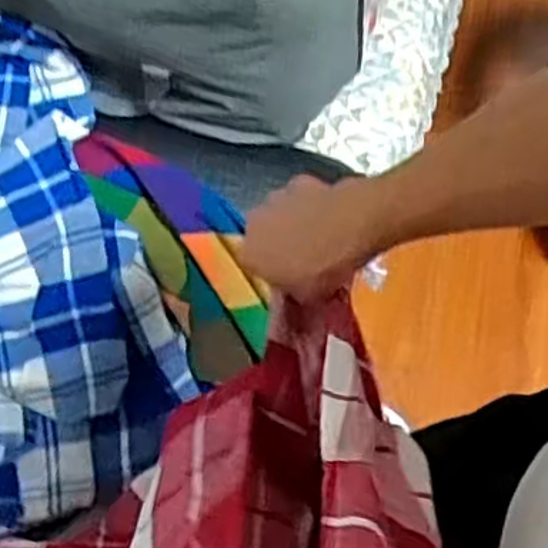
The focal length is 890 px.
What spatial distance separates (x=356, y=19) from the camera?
934mm

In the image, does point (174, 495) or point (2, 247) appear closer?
point (174, 495)

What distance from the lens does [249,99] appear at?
901 mm

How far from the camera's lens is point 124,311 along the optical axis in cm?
85.7

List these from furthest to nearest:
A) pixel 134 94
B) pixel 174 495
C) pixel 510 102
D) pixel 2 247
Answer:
1. pixel 134 94
2. pixel 2 247
3. pixel 174 495
4. pixel 510 102

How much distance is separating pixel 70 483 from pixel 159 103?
395 millimetres

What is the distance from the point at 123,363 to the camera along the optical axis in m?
0.865

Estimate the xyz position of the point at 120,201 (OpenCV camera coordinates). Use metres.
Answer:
(-0.155, -0.073, 0.888)

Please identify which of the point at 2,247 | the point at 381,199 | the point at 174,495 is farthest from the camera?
the point at 2,247

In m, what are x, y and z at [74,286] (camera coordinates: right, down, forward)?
(-0.190, 0.012, 0.841)

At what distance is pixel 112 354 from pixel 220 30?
325 mm

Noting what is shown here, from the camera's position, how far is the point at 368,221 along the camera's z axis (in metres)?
0.504

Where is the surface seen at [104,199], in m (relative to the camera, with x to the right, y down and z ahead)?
(-0.169, -0.075, 0.880)

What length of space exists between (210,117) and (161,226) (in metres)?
0.131

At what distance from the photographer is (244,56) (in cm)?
84.5

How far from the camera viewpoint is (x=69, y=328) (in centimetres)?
84.5

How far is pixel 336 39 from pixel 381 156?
0.209 metres

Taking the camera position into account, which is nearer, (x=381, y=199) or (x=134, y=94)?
(x=381, y=199)

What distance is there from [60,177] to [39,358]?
17.6cm

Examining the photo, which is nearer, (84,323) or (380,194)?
(380,194)

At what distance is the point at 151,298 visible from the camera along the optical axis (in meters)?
0.874

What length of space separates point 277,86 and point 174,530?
0.480m

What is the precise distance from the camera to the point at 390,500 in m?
0.481
